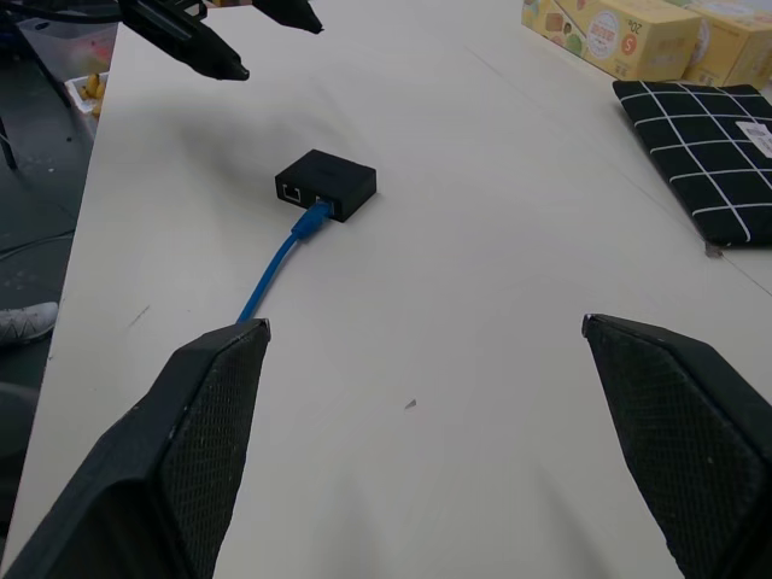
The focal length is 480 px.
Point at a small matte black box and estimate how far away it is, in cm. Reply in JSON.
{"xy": [333, 180], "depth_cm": 31.8}
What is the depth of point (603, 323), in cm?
9.8
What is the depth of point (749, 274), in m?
0.289
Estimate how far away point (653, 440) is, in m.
0.077
